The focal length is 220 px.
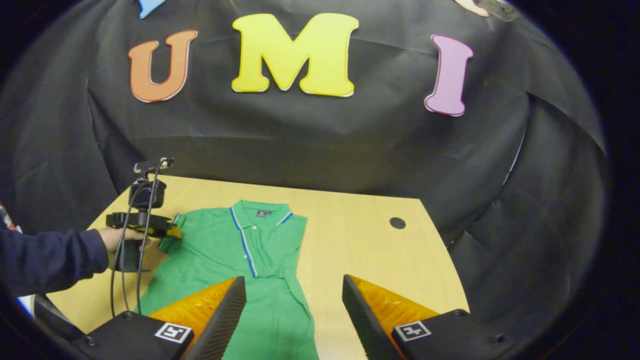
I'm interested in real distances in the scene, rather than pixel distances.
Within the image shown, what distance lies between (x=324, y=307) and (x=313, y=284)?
6.6cm

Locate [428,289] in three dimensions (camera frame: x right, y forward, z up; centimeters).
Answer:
(27.7, 40.1, -29.0)

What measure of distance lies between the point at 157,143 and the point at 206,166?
227 mm

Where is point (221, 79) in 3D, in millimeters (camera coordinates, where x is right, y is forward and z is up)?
(-283, 524, 352)

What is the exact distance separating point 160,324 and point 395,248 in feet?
1.863

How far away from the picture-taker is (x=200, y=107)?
0.564 meters

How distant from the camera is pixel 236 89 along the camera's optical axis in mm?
545

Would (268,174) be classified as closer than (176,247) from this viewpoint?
No

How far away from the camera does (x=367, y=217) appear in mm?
642

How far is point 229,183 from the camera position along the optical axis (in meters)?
0.714

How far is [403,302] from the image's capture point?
95 millimetres

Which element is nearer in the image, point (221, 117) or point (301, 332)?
point (301, 332)

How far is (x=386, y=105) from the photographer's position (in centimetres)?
57.3

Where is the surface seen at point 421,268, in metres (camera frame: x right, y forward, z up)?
(0.272, 0.463, -0.253)

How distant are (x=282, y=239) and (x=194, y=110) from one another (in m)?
0.532

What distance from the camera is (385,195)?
76.4 cm

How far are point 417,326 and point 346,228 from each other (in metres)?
0.527

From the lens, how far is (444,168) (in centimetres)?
68.5

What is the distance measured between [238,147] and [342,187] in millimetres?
381

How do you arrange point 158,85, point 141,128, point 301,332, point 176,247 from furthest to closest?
point 141,128 > point 158,85 > point 176,247 > point 301,332

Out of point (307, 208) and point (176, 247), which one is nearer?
point (176, 247)

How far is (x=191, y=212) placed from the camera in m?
0.532

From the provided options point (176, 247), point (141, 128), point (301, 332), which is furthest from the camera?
point (141, 128)
